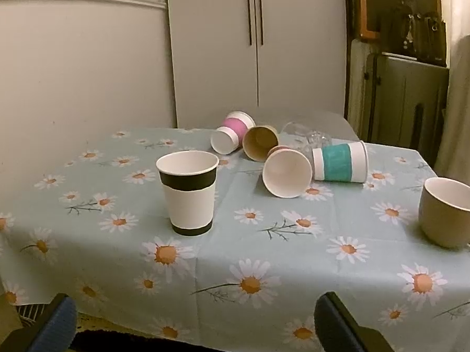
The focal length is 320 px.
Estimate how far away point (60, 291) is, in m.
0.474
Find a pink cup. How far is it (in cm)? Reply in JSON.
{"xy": [232, 133], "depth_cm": 62.3}
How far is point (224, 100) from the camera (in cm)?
179.1
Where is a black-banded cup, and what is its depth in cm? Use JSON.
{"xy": [188, 192], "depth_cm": 36.6}
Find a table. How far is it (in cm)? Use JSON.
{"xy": [458, 314], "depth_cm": 27.2}
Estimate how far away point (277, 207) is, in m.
0.452
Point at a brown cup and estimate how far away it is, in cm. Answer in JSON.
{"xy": [260, 143], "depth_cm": 59.7}
